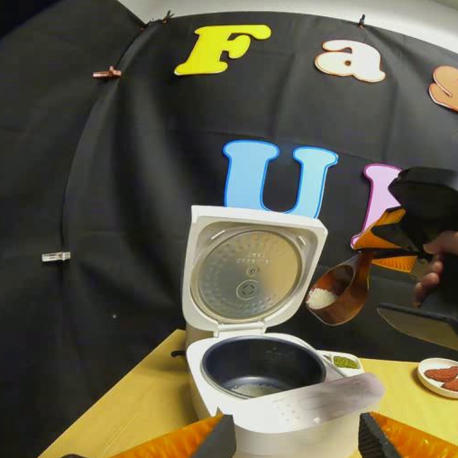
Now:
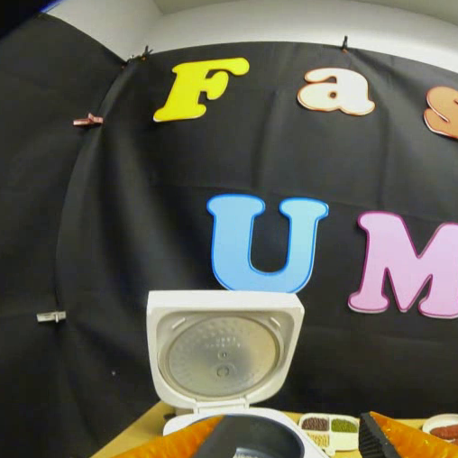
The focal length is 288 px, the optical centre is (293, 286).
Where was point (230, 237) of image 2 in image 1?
[244, 177]
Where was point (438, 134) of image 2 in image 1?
[441, 106]
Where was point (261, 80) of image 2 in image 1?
[282, 45]
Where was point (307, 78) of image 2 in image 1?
[325, 47]
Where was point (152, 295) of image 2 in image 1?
[195, 208]
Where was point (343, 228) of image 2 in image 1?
[349, 176]
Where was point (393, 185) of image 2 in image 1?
[397, 143]
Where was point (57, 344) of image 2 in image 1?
[59, 285]
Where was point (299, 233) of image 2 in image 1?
[310, 177]
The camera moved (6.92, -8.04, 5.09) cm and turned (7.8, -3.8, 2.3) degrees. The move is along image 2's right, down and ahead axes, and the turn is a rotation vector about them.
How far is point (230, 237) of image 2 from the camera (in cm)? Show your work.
Same point in image 1: (244, 177)
Lens distortion: too large to triangulate
Depth ≈ 72.8 cm
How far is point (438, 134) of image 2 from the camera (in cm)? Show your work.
Same point in image 1: (441, 106)
Lens distortion: too large to triangulate
Depth ≈ 68.7 cm
